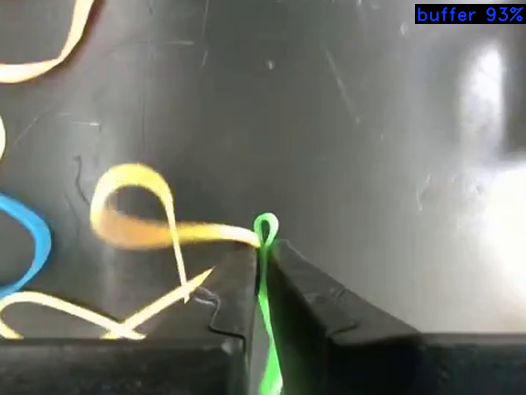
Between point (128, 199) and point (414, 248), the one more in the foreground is point (128, 199).
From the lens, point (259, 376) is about 163 millimeters away.
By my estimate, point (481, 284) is 194 millimeters from the camera.
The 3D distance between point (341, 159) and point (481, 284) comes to 94 millimeters.
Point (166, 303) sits 154 millimeters from the camera.
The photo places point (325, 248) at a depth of 173 millimeters.
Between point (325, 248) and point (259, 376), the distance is 61 millimeters.
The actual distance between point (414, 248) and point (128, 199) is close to 131 millimeters.
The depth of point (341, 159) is 176 millimeters.
